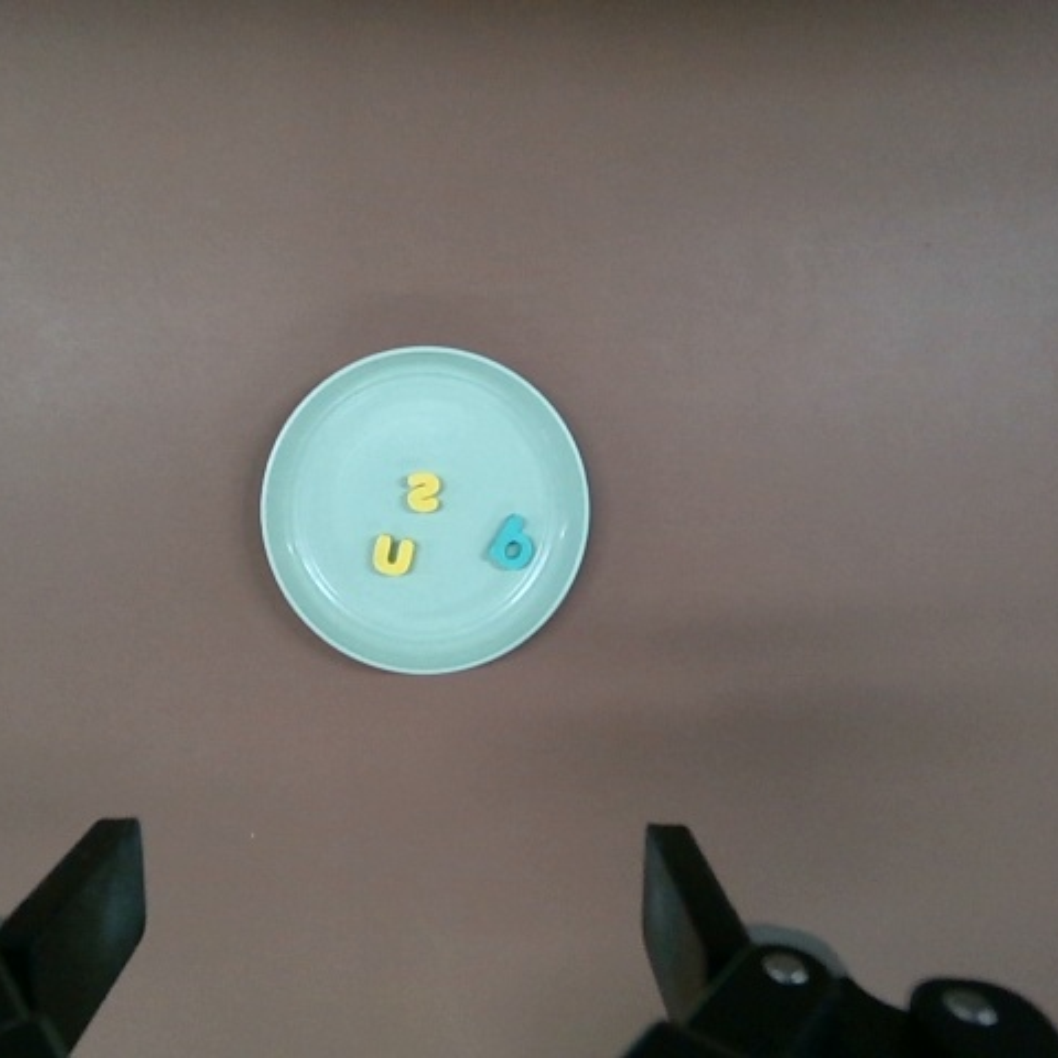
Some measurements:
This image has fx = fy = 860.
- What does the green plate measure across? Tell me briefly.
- Something like 197mm.
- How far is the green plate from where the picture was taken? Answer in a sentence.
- I'd estimate 527mm.
